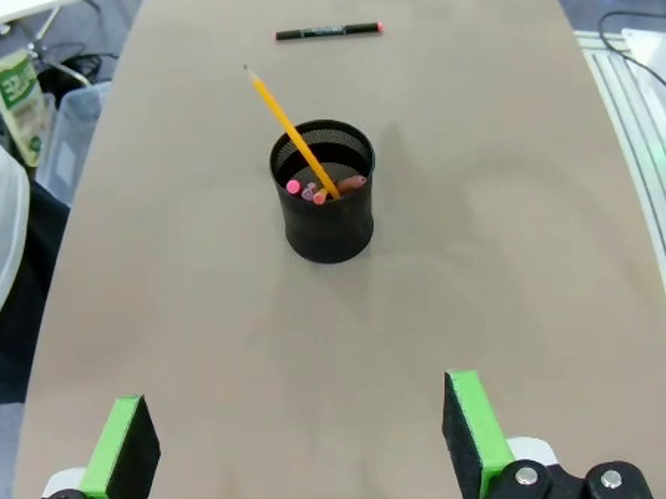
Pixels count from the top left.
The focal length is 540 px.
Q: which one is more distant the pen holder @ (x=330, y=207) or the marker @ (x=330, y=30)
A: marker
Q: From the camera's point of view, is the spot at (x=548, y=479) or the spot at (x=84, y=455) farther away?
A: spot at (x=84, y=455)
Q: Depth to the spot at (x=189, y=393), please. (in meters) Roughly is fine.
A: 0.43
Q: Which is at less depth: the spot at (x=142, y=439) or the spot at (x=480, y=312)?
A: spot at (x=142, y=439)
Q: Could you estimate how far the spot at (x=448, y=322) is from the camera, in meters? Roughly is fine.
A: 0.45
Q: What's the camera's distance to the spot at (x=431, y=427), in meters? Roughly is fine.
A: 0.41
